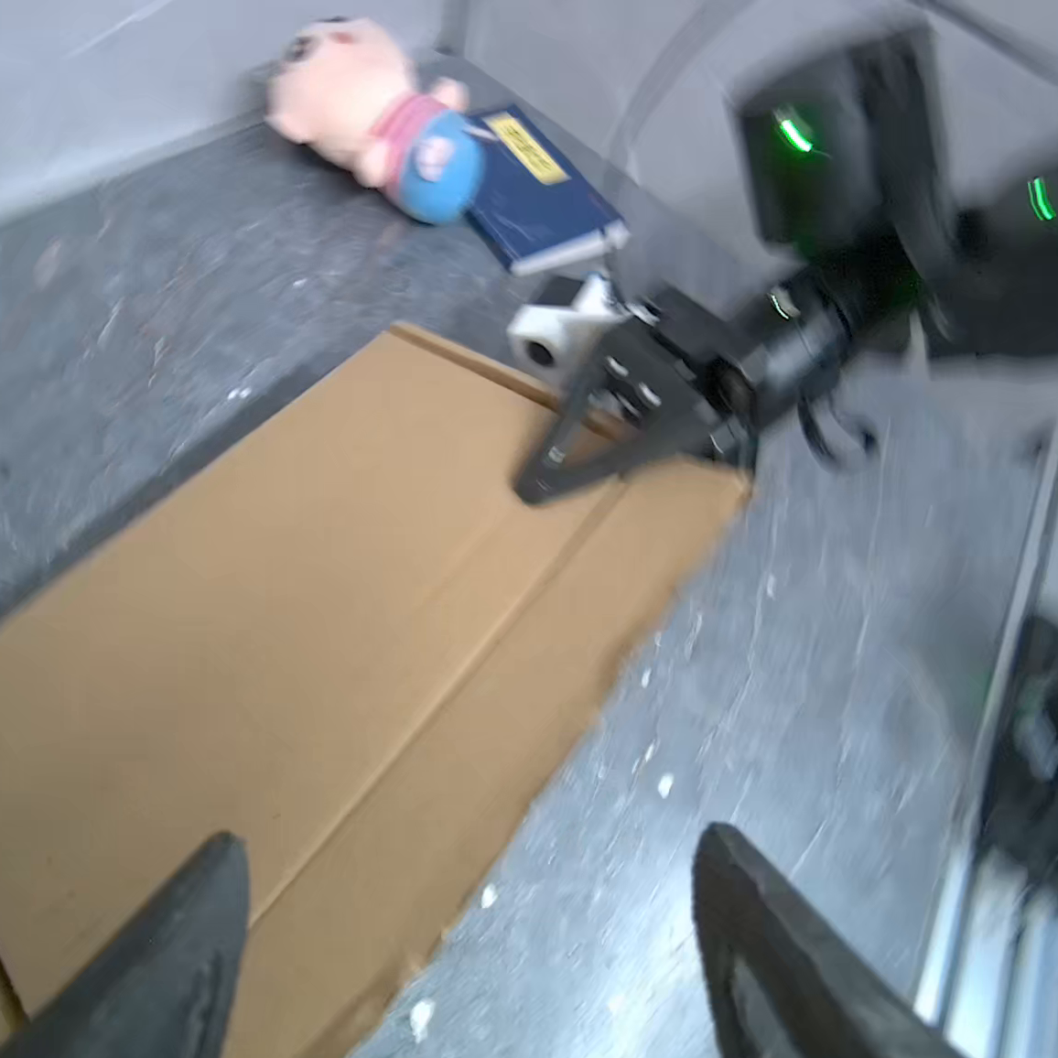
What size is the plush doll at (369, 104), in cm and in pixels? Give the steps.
Actual size ≈ 16.7 cm
Edge pixels: (285, 52), (481, 174)
Apparent size = √((481 - 285)² + (174 - 52)²) = 231 px
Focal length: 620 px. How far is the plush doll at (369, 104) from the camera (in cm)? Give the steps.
Distance from the camera = focal length · actual size / apparent size = 620 · 16.7 / 231 = 44.8 cm
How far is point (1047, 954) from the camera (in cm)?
33.7
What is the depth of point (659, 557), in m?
0.246
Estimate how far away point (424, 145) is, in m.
0.464
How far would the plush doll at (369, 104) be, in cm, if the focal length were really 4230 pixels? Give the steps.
Distance from the camera = focal length · actual size / apparent size = 4230 · 16.7 / 231 = 305.8 cm
